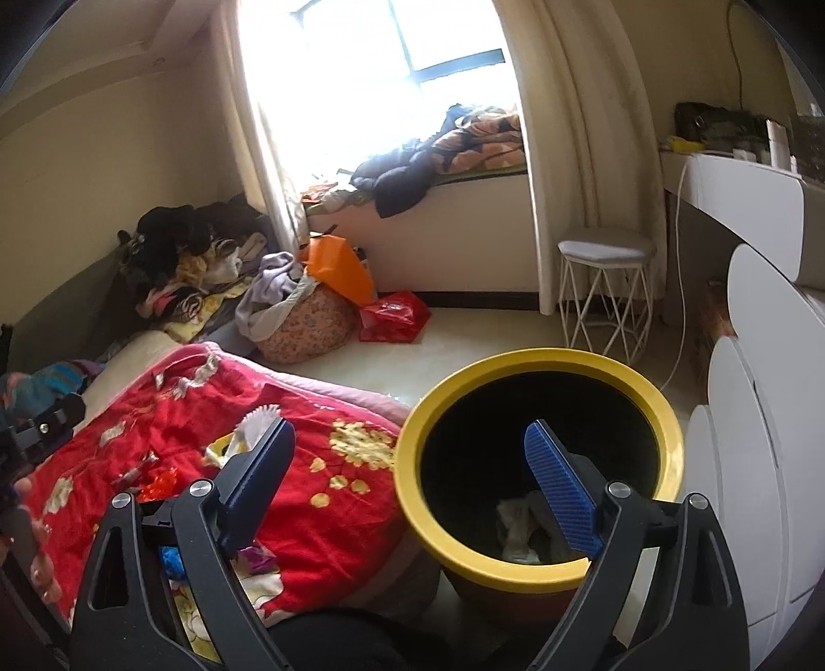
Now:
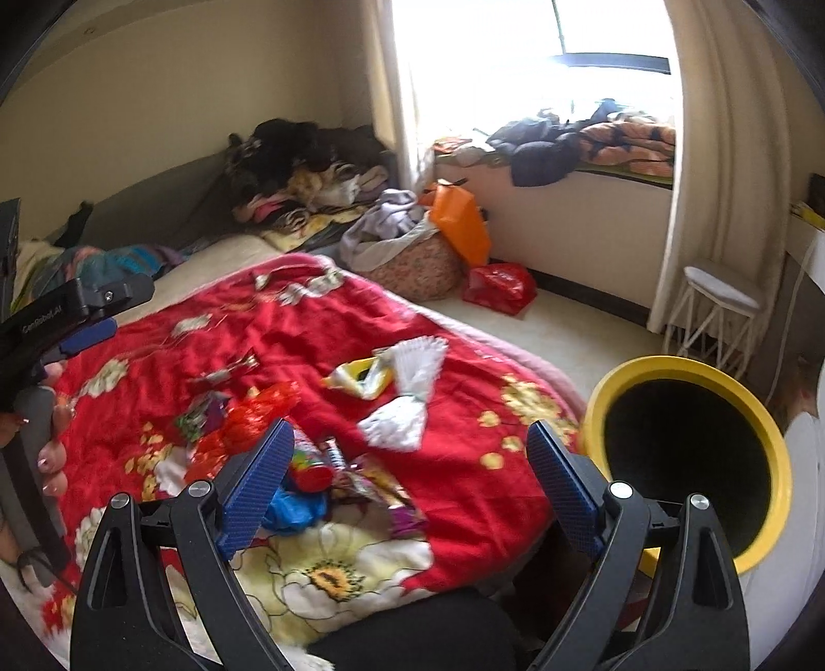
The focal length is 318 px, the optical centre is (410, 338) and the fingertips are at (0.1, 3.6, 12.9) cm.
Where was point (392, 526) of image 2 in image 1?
[250, 564]
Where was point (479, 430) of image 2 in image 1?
[310, 476]
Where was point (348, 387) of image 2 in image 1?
[214, 462]
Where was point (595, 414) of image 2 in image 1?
[407, 437]
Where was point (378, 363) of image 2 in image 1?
[235, 437]
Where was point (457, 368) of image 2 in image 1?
[296, 425]
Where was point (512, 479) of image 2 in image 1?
[341, 512]
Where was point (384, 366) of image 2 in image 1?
[240, 438]
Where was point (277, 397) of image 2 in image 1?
[161, 482]
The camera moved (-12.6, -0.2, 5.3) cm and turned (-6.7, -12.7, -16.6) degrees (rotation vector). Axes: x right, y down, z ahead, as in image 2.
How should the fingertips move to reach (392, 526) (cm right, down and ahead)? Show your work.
In image 1: (250, 564)
Lens distortion: too large to triangulate
Estimated depth: about 21.0 cm
Right of the camera: about -1.3 cm
Down from the camera: about 14.2 cm
From the fingertips = (right, down, depth) - fingertips = (-1.3, 14.2, 21.0) - (0.1, 3.6, 12.9) = (-1.4, 10.6, 8.1) cm
Between the fingers? no
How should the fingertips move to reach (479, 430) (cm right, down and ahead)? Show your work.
In image 1: (310, 476)
Lens distortion: too large to triangulate
Estimated depth: about 26.6 cm
Right of the camera: about 6.1 cm
Down from the camera: about 8.1 cm
From the fingertips = (right, down, depth) - fingertips = (6.1, 8.1, 26.6) - (0.1, 3.6, 12.9) = (6.0, 4.5, 13.7) cm
Between the fingers? no
